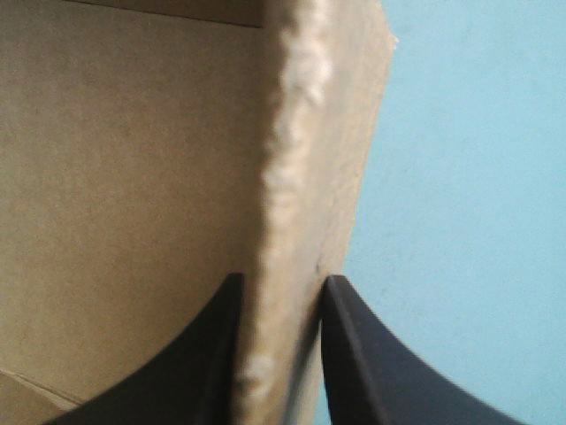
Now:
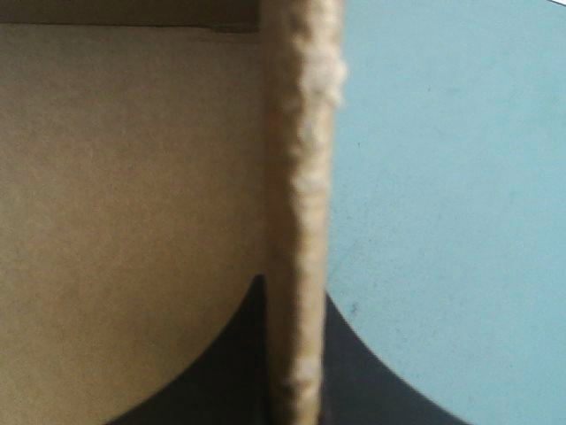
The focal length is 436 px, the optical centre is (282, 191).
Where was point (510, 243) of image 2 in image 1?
[459, 193]
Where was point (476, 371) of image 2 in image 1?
[426, 326]
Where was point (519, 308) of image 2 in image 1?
[468, 259]
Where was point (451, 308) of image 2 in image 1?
[400, 265]
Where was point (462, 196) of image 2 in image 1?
[411, 146]
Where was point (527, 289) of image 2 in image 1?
[476, 240]
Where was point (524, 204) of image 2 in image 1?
[473, 152]
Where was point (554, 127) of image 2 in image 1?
[503, 69]
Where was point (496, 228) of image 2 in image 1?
[445, 179]
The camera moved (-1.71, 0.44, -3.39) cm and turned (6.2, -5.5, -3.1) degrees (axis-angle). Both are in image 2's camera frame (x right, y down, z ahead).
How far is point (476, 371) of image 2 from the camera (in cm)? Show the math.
Match in image 1: (426, 326)
Lens distortion: small
Corrected for the turn = (426, 326) rotated by (-6.2, 5.5, 3.1) degrees = (472, 396)
Disparity in y = 396 − 371 = 25 px
Pixels from centre = 396 − 191 = 205 px
Depth = (focal length × move down − pixels from centre × move ahead) / disparity = (436 × 0.44 − 205 × (-3.39)) / 25 = (191.84 − (-694.95)) / 25 = 886.79 / 25 = 35.5 cm
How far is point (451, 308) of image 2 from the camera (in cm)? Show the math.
Match in image 1: (400, 265)
Lens distortion: small
Corrected for the turn = (400, 265) rotated by (-6.2, 5.5, 3.1) degrees = (444, 326)
Disparity in y = 326 − 308 = 18 px
Pixels from centre = 326 − 191 = 135 px
Depth = (focal length × move down − pixels from centre × move ahead) / disparity = (436 × 0.44 − 135 × (-3.39)) / 18 = (191.84 − (-457.65)) / 18 = 649.49 / 18 = 36.1 cm
